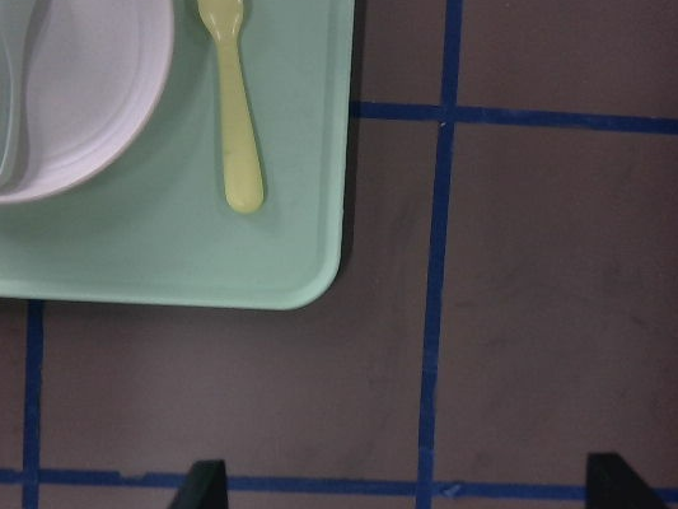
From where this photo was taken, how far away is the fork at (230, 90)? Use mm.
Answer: 354 millimetres
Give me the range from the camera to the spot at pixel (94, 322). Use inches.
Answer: 14.4 inches
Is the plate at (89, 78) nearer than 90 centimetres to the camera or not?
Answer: Yep
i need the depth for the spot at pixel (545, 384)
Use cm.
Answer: 37.2 centimetres
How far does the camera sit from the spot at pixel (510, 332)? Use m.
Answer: 0.369 metres
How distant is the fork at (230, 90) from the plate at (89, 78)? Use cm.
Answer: 8.3 centimetres
